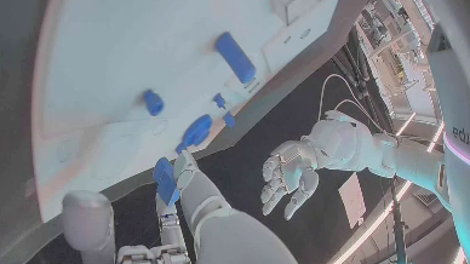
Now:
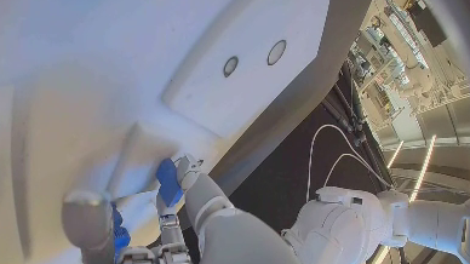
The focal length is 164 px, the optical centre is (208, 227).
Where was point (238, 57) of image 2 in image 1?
[290, 36]
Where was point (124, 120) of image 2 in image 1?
[248, 51]
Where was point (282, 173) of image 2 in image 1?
[295, 113]
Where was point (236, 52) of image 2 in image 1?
[290, 34]
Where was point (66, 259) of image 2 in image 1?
[183, 123]
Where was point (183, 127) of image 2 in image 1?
[260, 61]
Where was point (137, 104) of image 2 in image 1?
[254, 47]
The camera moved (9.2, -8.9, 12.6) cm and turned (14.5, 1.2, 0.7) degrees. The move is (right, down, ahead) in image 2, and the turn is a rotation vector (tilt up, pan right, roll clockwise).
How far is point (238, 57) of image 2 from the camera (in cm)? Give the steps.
Same point in image 1: (290, 36)
Lens distortion: too large to triangulate
Depth by eye ≈ 8.2 cm
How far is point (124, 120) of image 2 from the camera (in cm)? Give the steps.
Same point in image 1: (248, 51)
Lens distortion: too large to triangulate
Depth by eye ≈ 7.6 cm
